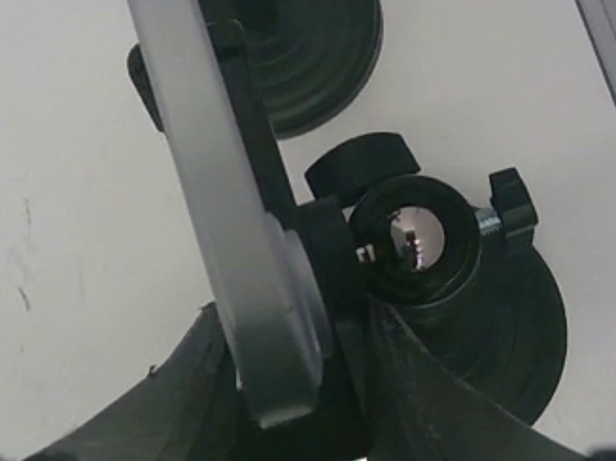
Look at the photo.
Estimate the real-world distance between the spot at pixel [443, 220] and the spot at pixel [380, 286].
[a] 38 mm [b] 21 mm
[b]
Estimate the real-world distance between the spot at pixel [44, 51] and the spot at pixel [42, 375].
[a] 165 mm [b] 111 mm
[a]
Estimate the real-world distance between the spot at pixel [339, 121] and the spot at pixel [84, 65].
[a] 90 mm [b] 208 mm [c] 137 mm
[c]
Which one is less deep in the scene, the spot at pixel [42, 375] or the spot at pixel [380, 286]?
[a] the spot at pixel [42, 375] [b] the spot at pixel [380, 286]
[b]
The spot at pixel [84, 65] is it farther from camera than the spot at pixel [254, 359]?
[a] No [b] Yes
[b]
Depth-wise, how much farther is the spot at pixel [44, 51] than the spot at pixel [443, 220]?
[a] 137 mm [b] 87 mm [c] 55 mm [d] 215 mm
[d]
